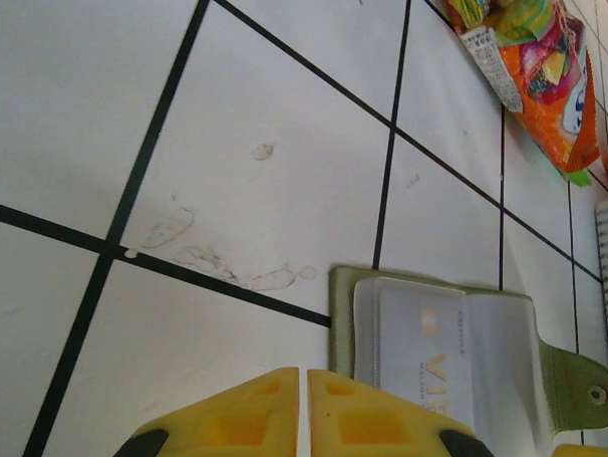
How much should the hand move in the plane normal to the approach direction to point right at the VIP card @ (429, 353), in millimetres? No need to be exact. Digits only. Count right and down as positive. (+52, +38)
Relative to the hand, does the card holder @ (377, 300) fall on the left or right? right
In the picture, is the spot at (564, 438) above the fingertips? no
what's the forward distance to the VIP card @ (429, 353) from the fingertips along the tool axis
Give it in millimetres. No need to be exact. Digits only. 55
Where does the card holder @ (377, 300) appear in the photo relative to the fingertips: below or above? above
